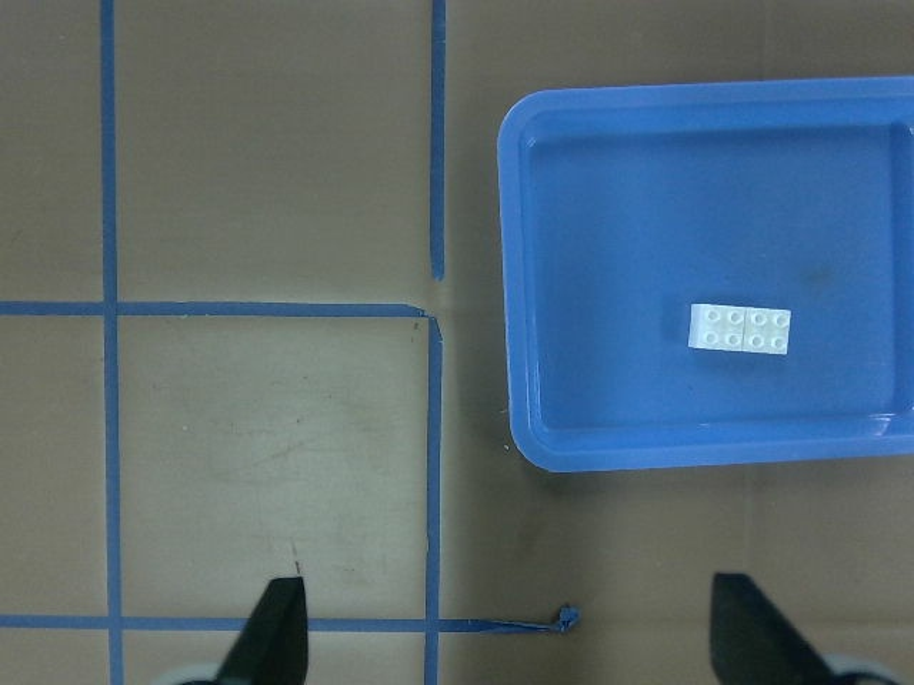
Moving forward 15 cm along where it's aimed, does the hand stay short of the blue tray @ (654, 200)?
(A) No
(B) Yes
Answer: (B) Yes
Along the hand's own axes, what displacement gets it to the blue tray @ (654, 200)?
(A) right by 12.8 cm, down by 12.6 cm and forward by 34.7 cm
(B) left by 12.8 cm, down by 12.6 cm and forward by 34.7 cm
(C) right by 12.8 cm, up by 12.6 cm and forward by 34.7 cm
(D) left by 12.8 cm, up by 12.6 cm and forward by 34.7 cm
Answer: (C) right by 12.8 cm, up by 12.6 cm and forward by 34.7 cm
